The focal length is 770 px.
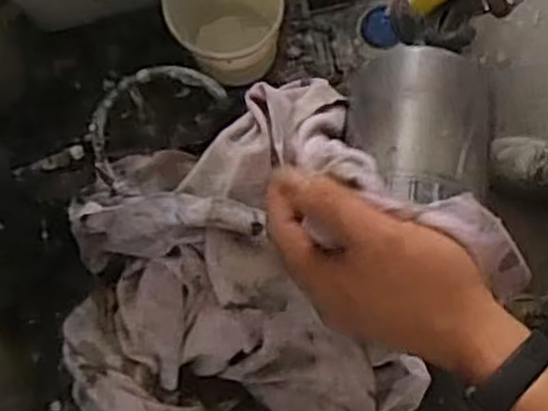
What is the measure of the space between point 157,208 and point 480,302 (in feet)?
0.652

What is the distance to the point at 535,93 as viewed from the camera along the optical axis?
132.9 centimetres

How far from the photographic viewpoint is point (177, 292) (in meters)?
0.513

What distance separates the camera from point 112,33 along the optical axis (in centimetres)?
72.9

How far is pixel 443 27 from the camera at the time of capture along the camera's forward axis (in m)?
0.466

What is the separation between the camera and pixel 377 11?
859 mm

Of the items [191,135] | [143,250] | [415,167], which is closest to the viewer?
[415,167]

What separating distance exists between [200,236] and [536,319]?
0.858m

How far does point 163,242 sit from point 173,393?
0.357 feet

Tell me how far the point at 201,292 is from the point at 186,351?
0.045 metres

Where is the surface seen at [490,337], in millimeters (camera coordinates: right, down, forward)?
(102, 63, 353)

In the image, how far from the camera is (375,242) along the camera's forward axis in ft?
1.202

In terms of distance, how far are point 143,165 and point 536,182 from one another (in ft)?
2.639

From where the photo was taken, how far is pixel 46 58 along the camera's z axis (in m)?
0.722

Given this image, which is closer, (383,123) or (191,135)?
(383,123)

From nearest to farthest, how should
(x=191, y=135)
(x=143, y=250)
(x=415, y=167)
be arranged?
(x=415, y=167)
(x=143, y=250)
(x=191, y=135)

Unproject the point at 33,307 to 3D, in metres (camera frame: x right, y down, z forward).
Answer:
(-0.194, 0.084, 0.678)

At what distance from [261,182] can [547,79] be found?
100.5 centimetres

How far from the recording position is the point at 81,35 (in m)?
0.725

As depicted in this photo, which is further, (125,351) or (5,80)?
(5,80)

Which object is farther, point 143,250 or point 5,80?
point 5,80

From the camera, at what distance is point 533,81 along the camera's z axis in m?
1.334

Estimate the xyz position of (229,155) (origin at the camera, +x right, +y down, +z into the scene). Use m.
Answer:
(-0.026, -0.031, 0.481)
